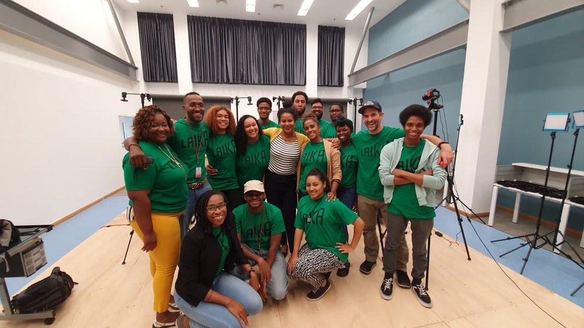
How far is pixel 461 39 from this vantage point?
3.76m

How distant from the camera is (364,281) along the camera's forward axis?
6.70 feet

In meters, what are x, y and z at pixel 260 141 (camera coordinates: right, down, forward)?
(-0.28, -0.19, 2.06)

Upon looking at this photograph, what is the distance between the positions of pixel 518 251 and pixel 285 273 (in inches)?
101

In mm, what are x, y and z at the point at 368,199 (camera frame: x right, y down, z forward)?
(632, 293, 1980)

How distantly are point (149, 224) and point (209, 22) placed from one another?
6585mm

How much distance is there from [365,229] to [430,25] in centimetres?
506

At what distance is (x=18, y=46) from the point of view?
9.55 feet

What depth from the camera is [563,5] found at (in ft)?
8.30

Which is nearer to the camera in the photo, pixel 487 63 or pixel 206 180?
pixel 206 180

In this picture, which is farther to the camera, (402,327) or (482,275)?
(482,275)

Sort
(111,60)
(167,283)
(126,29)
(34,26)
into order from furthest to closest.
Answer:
(126,29) → (111,60) → (34,26) → (167,283)

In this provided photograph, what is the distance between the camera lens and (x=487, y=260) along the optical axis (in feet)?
7.70

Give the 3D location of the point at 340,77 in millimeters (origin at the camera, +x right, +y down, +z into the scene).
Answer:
(1486, -2626, 7281)

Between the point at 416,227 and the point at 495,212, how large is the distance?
3.02m

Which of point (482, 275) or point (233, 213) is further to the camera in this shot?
point (482, 275)

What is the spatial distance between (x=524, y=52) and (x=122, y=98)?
7.34 m

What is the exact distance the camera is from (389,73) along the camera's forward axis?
6184mm

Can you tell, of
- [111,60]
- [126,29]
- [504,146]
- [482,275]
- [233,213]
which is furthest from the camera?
[126,29]

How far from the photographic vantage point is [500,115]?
3.39 m

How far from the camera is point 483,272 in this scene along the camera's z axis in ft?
7.07

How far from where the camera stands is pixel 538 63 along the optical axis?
3252mm

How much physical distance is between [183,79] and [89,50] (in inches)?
90.5
